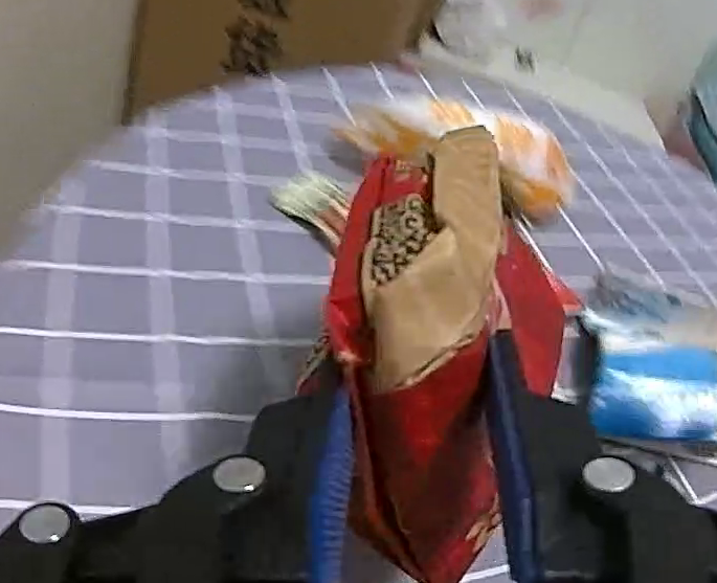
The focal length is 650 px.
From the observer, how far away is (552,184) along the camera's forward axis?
0.34m

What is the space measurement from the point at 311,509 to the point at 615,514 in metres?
0.04

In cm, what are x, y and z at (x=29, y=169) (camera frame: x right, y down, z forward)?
(-53.3, -17.7, 92.9)

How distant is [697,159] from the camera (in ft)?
4.68

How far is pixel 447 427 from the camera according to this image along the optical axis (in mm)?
115

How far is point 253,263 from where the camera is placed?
0.869ft

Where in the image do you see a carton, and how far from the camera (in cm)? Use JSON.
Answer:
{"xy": [653, 381], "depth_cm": 24.3}

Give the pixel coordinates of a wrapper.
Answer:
(486, 143)

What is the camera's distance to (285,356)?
234 mm

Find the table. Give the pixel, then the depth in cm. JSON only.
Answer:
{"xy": [120, 285], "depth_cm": 23.4}

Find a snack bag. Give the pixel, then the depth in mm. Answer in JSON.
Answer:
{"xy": [423, 359], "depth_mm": 105}

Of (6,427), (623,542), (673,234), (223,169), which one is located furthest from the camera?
(673,234)

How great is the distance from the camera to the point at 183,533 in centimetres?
7.4

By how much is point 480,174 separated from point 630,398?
156mm

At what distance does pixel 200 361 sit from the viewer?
0.22 meters

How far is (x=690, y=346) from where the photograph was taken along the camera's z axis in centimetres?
25.1

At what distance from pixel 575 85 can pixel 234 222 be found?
1.47 meters

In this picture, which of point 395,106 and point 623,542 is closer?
point 623,542

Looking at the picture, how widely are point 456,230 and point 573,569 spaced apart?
0.07 m

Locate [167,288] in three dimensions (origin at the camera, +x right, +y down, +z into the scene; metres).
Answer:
(-0.073, 0.000, 0.240)

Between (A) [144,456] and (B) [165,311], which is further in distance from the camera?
(B) [165,311]
